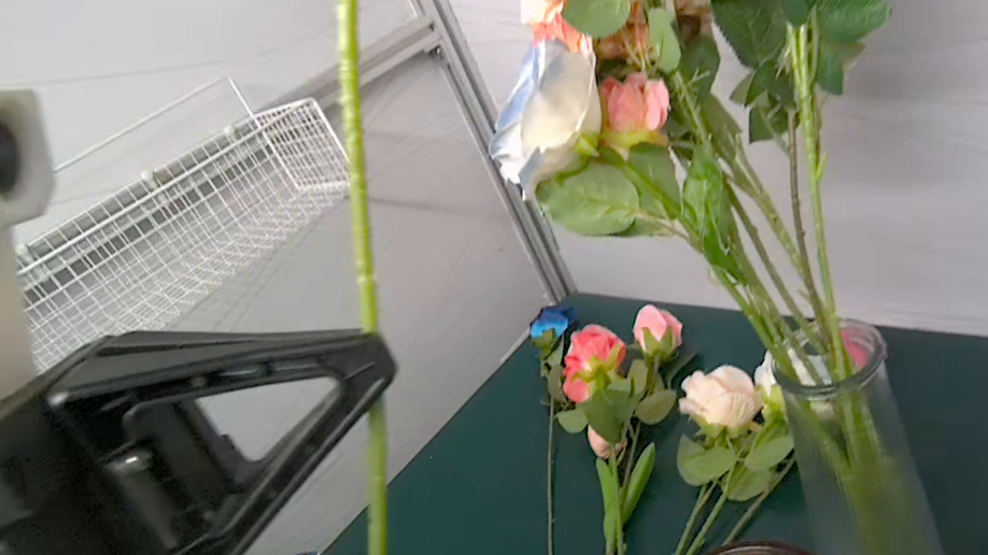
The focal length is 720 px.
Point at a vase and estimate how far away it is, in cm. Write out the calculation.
Location: (863, 494)
Opposite edges: (804, 493), (914, 463)
Size in the image = sqrt((914 - 804)**2 + (493 - 463)**2) = 114 px
Real size ~ 7.2 cm
Depth = focal length * real size / size in the image = 720 * 7.2 / 114 = 45.5 cm
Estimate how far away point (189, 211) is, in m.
0.748
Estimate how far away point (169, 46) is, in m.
0.758
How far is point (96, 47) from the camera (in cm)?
71.3
